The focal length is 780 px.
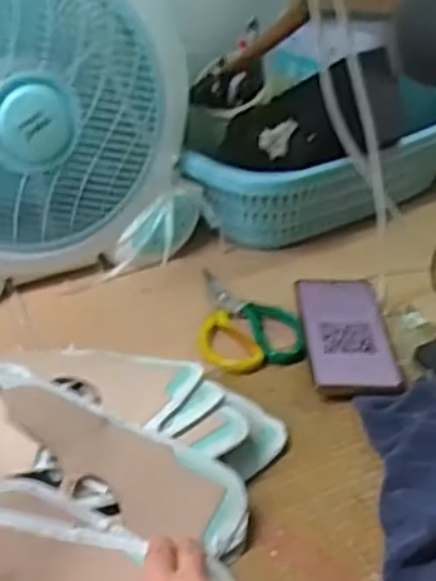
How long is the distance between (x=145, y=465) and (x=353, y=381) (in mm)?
218

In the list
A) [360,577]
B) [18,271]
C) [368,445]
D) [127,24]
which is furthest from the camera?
[18,271]

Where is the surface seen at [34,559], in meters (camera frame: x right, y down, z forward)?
(-0.118, 0.173, 0.482)

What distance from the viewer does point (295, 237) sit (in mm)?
895

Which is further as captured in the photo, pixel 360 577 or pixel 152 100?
pixel 152 100

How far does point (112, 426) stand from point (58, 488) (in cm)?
6.3

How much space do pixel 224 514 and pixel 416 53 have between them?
35.2cm

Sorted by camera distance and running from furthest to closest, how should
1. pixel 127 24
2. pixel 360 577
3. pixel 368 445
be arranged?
1. pixel 127 24
2. pixel 368 445
3. pixel 360 577

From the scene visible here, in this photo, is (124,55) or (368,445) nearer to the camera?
(368,445)

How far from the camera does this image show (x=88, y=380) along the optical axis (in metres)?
0.655

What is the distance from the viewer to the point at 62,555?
1.617ft

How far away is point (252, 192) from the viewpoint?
86.5 cm

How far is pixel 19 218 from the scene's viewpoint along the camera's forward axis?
0.802 meters

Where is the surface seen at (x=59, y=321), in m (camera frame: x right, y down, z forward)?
(-0.168, 0.032, 0.817)

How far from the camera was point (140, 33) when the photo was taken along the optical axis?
789 mm

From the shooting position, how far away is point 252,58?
2.869 feet

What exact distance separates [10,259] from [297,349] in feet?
1.052

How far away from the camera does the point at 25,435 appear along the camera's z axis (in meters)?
0.525

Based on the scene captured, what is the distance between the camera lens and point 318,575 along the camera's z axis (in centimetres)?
54.0

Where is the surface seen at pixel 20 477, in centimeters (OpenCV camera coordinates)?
(-13.3, 12.6, 50.8)

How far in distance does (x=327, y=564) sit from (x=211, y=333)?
0.282 metres

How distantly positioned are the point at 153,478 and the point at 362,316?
29.5 centimetres
